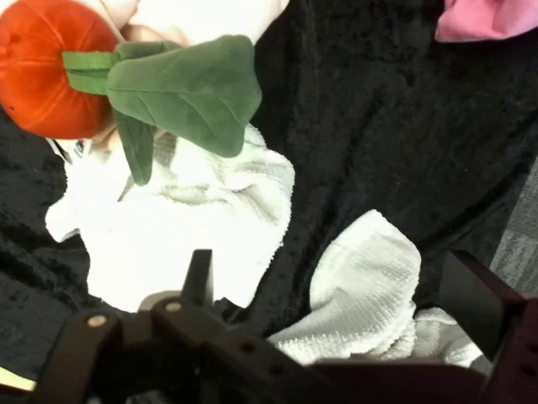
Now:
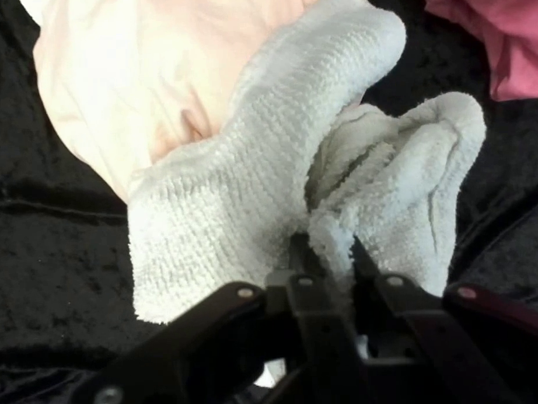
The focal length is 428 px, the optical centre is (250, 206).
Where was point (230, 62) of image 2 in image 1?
out of view
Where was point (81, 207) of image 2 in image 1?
out of view
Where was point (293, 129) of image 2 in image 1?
out of view
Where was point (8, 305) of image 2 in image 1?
out of view
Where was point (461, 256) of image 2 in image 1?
hidden
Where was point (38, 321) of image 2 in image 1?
out of view
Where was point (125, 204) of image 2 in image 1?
hidden
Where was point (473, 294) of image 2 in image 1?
on the gripper
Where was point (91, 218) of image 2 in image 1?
out of view
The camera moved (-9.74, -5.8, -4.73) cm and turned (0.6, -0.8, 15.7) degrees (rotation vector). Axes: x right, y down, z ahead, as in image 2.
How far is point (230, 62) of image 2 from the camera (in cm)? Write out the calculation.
Match in image 1: out of view, so can't triangulate
Estimated depth ≈ 28.0 cm
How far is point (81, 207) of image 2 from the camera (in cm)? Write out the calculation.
Match in image 1: out of view, so can't triangulate
Estimated depth ≈ 39.2 cm
